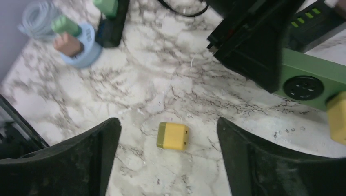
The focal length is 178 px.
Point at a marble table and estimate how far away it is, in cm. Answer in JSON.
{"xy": [135, 81], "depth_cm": 36.2}
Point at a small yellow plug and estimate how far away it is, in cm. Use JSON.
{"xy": [173, 135], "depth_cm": 27.6}
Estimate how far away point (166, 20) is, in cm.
37.5
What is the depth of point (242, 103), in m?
0.28
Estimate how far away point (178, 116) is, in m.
0.31
